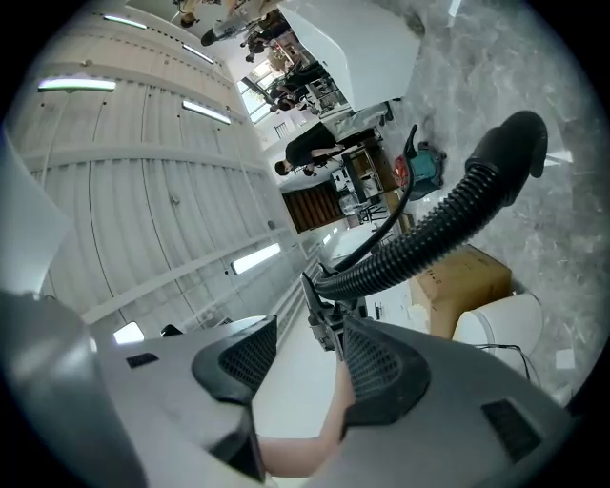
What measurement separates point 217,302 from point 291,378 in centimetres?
136.0

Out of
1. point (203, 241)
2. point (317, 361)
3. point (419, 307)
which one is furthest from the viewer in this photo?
point (203, 241)

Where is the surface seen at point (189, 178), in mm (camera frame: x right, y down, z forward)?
(-1812, -1034, 1722)

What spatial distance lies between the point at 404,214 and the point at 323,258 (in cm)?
315.1

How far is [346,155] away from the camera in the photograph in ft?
7.704

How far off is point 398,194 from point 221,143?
3946 millimetres

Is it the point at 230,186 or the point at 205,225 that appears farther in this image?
the point at 230,186

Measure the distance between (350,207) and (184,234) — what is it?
155.11 inches

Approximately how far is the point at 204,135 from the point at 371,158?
329.2 centimetres

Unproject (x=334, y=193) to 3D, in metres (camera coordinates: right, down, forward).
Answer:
(0.947, -1.886, 4.899)

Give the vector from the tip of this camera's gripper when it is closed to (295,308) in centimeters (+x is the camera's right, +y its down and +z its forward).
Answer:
(-21.6, 116.3, 256.9)

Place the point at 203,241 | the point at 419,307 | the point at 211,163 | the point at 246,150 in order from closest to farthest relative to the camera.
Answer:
the point at 419,307 < the point at 203,241 < the point at 211,163 < the point at 246,150

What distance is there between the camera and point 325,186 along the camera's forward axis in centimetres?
481.4

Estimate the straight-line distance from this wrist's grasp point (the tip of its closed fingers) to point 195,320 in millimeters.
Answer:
2018

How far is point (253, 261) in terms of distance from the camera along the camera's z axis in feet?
6.753

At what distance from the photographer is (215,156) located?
205.4 cm

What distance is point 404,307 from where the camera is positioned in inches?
67.44

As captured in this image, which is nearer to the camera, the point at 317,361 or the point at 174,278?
the point at 174,278

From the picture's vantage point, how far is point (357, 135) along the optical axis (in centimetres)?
222.9

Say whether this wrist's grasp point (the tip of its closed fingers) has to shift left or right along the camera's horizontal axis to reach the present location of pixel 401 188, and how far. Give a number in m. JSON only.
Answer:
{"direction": "right", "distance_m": 0.967}

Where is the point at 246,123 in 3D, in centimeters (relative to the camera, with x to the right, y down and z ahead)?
(-179.4, -361.1, 328.9)

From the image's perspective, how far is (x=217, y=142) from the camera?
93.08 inches

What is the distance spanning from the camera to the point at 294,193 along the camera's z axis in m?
4.221

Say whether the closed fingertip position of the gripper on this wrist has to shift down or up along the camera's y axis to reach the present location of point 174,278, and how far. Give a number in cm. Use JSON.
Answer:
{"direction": "down", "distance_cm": 30.1}

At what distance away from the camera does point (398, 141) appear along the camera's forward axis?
1.548 m

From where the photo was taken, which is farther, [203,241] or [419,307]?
[203,241]

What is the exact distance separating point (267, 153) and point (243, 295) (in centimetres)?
343.8
